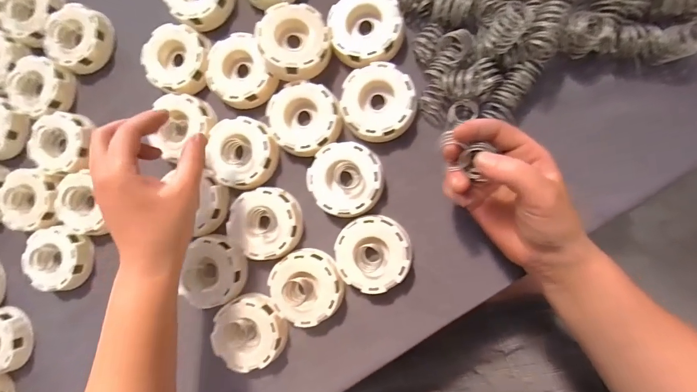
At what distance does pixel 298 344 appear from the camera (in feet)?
1.107

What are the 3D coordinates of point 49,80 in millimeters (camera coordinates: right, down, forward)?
(-312, -121, 373)

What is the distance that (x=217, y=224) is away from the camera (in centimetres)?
34.8

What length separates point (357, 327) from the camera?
32.9cm

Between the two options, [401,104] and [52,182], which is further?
[52,182]

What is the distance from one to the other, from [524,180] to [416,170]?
11.6 cm

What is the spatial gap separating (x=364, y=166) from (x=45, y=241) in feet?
1.107

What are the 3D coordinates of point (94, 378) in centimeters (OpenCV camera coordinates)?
(-17.4, 12.5, 24.6)

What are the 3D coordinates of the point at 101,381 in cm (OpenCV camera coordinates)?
(-16.8, 12.6, 24.4)

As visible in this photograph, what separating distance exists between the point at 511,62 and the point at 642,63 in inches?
4.29

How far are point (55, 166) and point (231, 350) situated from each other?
0.266m

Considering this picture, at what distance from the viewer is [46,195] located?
37.2 centimetres

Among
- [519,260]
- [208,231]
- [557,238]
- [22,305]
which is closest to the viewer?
[557,238]

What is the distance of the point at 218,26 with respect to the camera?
14.19 inches

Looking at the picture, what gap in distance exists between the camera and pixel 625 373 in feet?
0.805

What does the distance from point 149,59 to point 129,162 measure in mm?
150

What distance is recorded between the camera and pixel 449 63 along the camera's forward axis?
297mm

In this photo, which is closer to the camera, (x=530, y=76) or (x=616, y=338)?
(x=616, y=338)

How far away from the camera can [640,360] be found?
23.4 centimetres

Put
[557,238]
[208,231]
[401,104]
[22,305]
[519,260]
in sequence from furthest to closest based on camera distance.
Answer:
[22,305] → [208,231] → [401,104] → [519,260] → [557,238]

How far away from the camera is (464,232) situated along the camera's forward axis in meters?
0.315

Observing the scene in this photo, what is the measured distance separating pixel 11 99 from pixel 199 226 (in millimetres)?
260

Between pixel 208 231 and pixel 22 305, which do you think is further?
pixel 22 305
